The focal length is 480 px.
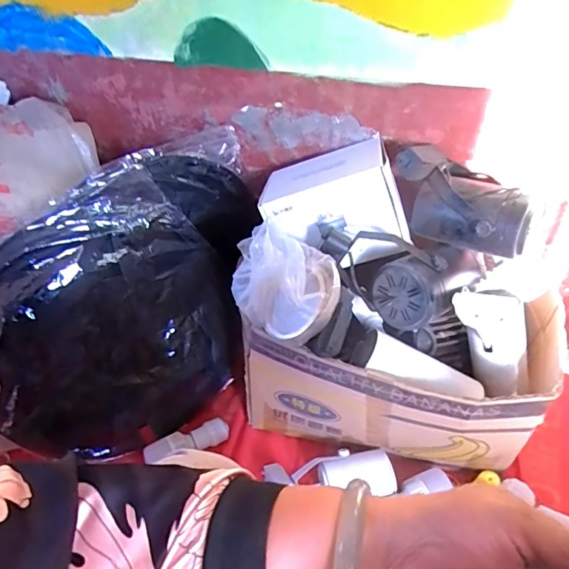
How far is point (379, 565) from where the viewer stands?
244 millimetres

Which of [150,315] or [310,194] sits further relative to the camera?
[150,315]

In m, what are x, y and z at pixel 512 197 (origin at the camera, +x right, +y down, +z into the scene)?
(0.312, -0.119, 0.661)

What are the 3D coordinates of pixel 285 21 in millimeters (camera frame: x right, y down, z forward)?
(2, -368, 675)

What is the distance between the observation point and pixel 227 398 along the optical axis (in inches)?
37.12

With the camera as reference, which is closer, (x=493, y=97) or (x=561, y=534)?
(x=561, y=534)

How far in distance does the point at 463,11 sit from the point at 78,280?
0.958 meters

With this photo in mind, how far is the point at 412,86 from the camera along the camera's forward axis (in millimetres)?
699

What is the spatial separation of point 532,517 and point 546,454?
0.724 meters

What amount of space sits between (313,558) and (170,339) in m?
0.606

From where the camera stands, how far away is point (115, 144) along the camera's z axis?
93.8 cm

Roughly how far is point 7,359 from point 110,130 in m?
0.447

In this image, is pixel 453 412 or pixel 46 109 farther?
pixel 46 109

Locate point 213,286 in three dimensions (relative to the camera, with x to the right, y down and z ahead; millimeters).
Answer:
(-124, 3, 836)

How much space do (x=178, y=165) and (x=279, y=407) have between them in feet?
1.393

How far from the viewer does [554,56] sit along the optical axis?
620 millimetres

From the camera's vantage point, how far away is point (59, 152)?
797 millimetres

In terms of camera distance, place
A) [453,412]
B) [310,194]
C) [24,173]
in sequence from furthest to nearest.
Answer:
[24,173] → [310,194] → [453,412]

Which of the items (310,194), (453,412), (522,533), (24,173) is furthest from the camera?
(24,173)

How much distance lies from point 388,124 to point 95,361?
588 millimetres

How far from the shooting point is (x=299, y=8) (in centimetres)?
66.5

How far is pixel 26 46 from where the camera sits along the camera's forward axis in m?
0.898

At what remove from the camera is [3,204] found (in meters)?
0.748
